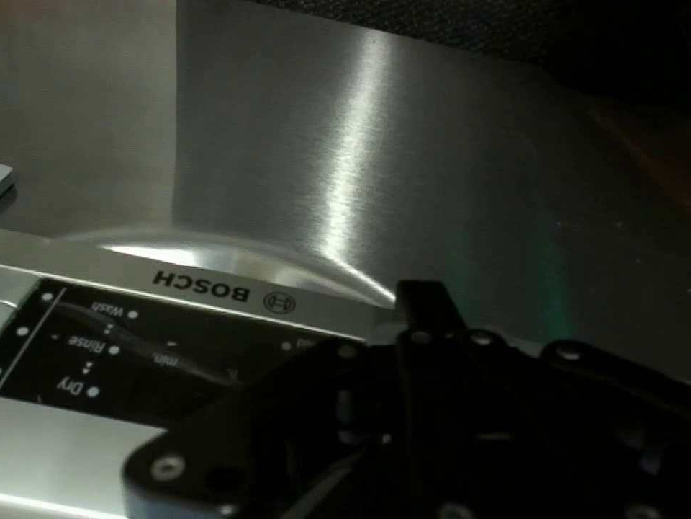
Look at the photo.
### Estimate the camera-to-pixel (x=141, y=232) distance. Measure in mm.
235 millimeters

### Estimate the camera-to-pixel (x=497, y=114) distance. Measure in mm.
531 millimeters

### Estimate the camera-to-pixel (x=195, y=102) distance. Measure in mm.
382 millimeters

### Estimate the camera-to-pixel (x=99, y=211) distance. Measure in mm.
242 millimeters

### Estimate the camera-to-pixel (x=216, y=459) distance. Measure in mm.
86 millimeters

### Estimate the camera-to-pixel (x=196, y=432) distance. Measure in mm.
92 millimeters

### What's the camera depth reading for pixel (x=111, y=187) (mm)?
261 millimeters

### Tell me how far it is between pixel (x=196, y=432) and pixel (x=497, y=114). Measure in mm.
504 millimeters

